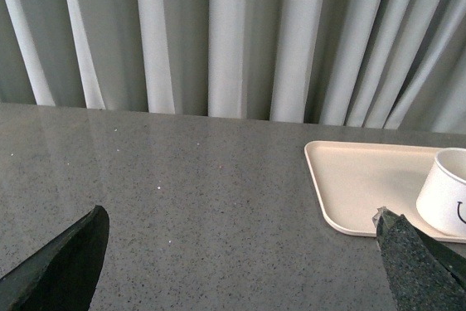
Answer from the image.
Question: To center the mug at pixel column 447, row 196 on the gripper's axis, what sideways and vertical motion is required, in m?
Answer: Right 0.284 meters, down 0.183 meters.

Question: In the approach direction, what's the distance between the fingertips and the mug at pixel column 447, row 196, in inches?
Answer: 9.6 inches.

